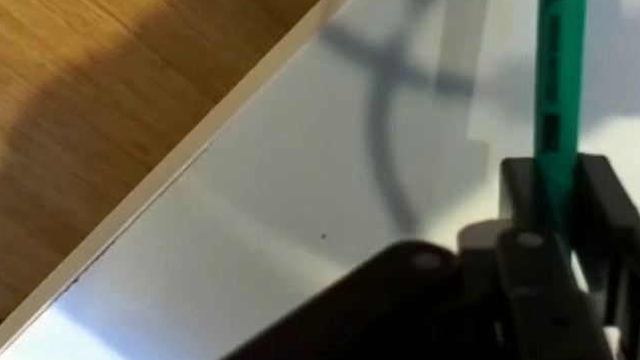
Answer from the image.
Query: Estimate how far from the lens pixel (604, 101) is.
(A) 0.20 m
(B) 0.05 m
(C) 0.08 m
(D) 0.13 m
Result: (A)
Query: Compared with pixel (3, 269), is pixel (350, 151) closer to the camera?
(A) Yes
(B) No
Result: (A)
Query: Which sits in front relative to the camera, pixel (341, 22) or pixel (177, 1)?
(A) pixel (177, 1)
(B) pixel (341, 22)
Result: (B)
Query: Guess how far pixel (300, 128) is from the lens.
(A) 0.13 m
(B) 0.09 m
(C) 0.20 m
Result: (C)
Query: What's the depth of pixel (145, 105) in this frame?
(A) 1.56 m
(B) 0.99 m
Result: (B)
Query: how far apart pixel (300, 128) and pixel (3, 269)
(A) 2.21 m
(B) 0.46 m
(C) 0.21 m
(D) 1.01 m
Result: (D)
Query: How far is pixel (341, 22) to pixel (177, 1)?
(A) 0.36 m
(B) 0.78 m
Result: (B)
